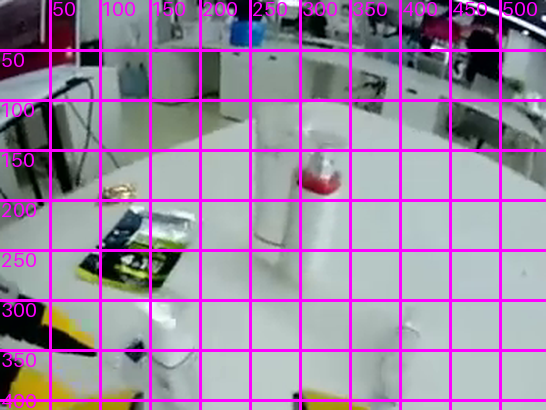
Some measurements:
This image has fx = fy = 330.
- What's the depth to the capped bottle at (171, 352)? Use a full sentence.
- The picture puts the capped bottle at (171, 352) at a depth of 0.18m.
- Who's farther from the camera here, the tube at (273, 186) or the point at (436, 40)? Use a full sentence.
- Of the tube at (273, 186) and the point at (436, 40), the more distant from the viewpoint is the point at (436, 40).
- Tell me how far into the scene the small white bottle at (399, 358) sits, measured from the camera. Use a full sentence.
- Seen from the camera, the small white bottle at (399, 358) lies at a depth of 0.28m.
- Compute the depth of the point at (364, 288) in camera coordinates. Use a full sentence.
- The point at (364, 288) sits 0.37m from the camera.
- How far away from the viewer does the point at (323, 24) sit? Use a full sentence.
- In this image, the depth of the point at (323, 24) is roughly 5.04m.
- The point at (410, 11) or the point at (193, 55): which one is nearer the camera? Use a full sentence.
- Looking at the point at (410, 11) and the point at (193, 55), what sits nearer the lens is the point at (193, 55).
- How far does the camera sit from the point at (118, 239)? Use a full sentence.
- The camera sees the point at (118, 239) at a depth of 0.39m.
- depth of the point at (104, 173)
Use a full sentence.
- In this image, the depth of the point at (104, 173) is roughly 2.01m.
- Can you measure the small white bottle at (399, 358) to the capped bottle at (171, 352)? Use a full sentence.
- A straight line from the small white bottle at (399, 358) to the capped bottle at (171, 352) would be 0.23m long.
